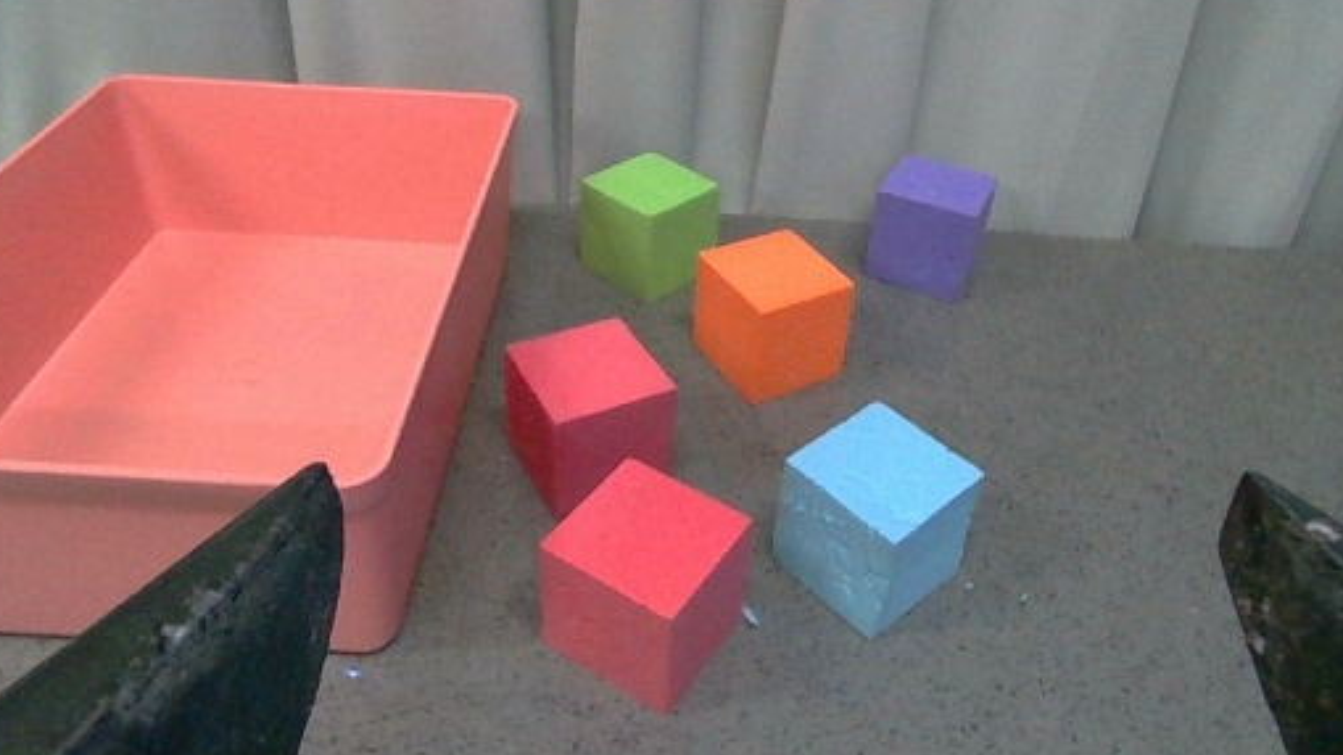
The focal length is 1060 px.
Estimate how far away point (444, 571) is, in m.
0.45
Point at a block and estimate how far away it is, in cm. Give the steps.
Position in the image: (645, 563)
Opposite edges: (588, 667), (696, 491)
Apparent size = sqrt((696 - 588)**2 + (667 - 491)**2) = 206 px
Real size ~ 7.9 cm
Depth = focal length * real size / apparent size = 1060 * 7.9 / 206 = 40.7 cm
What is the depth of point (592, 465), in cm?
46.9
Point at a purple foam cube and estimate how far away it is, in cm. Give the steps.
Position in the image: (932, 204)
Opposite edges: (910, 289), (944, 165)
Apparent size = sqrt((944 - 910)**2 + (289 - 165)**2) = 129 px
Real size ~ 8.1 cm
Depth = focal length * real size / apparent size = 1060 * 8.1 / 129 = 66.6 cm
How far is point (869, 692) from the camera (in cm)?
41.2
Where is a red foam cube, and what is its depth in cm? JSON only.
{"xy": [592, 402], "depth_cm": 45.6}
